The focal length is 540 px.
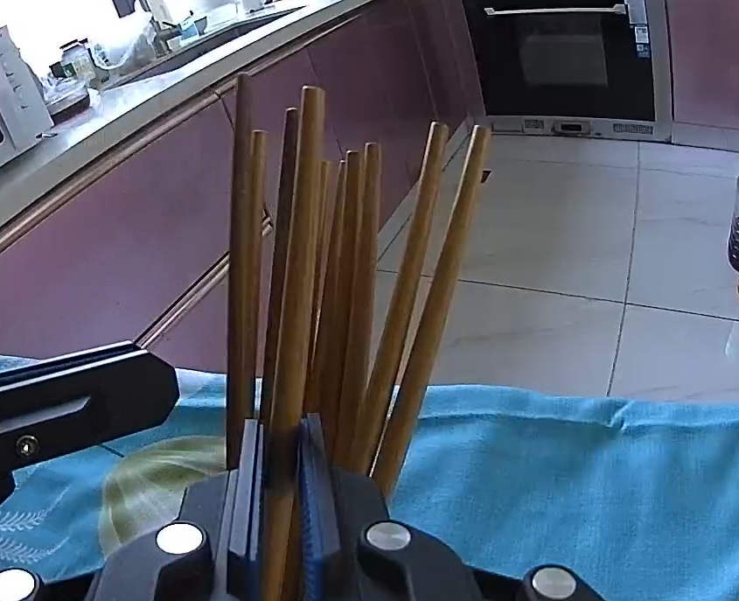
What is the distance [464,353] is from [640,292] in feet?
1.783

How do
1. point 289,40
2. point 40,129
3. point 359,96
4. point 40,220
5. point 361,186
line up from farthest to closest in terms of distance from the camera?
1. point 359,96
2. point 289,40
3. point 40,129
4. point 40,220
5. point 361,186

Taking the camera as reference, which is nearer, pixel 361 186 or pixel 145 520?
pixel 361 186

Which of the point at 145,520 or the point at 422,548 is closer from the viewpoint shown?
the point at 422,548

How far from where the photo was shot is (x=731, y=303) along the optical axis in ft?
4.086

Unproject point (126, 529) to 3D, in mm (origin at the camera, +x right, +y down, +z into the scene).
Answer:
(-140, 138, 274)

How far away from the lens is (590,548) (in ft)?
0.709

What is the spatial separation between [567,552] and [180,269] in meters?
0.922

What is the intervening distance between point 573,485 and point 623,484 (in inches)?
1.06

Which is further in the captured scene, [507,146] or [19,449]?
[507,146]

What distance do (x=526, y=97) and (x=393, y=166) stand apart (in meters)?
0.831

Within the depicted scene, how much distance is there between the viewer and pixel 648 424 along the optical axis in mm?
254

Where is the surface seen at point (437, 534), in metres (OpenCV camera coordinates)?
(0.036, 0.111, 0.240)

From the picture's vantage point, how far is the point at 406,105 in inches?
71.39

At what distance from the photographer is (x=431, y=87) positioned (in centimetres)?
198.5

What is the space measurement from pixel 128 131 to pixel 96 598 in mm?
942

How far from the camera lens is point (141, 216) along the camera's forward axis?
0.898m

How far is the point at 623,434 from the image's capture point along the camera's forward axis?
257 millimetres

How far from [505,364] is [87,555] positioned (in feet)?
3.788

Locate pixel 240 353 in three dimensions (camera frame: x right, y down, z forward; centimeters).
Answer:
(-3.6, 1.5, 14.7)

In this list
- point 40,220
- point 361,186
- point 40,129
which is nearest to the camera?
point 361,186

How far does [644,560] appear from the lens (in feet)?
0.667

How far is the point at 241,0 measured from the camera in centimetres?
175.3
